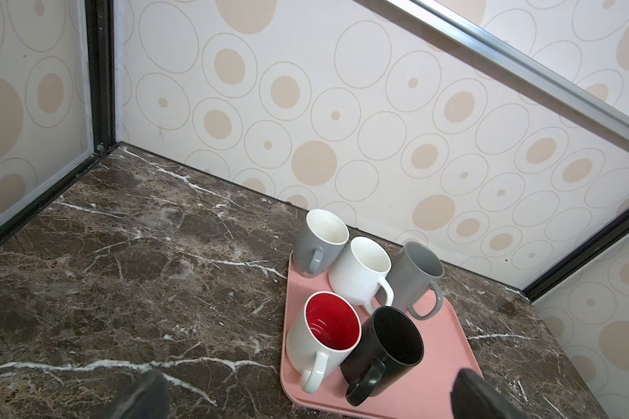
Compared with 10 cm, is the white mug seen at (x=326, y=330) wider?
No
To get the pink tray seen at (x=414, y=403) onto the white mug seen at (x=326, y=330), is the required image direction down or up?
up
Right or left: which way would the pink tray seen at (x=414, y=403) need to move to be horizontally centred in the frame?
left
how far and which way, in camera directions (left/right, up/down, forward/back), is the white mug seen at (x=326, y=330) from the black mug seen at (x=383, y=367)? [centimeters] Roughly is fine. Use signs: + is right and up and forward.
-7, 2, 7
